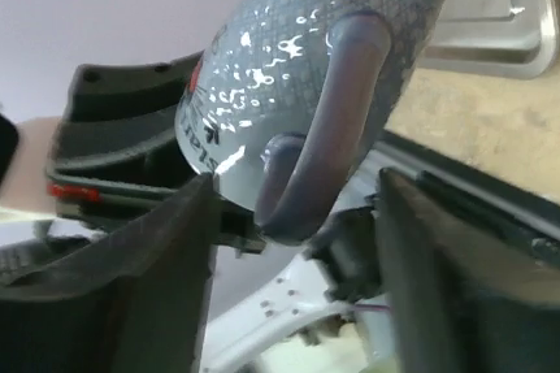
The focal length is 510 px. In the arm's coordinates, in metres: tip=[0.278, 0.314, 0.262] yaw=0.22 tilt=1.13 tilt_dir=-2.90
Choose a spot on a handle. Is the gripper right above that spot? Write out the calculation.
Handle: pixel (337, 100)
Spot straight below the gripper: (296, 182)
Error right in the image ≈ 0.002 m
Error up in the image ≈ 0.032 m
Image right, in the arm's axes = (cos(yaw), sin(yaw)) = (cos(0.22), sin(0.22)) = (0.976, 0.218)
Image up, in the arm's axes = (-sin(yaw), cos(yaw)) = (-0.218, 0.976)
Move = error right · image right + error up · image up = 0.002 · (0.976, 0.218) + 0.032 · (-0.218, 0.976) = (-0.005, 0.032) m
Goal = tip + move = (0.278, 0.314) + (-0.005, 0.032) = (0.273, 0.346) m
Distance to move = √((-0.005)² + 0.032²) = 0.032 m
Lined up (within 0.02 m)? 0.032 ≥ 0.02, so no
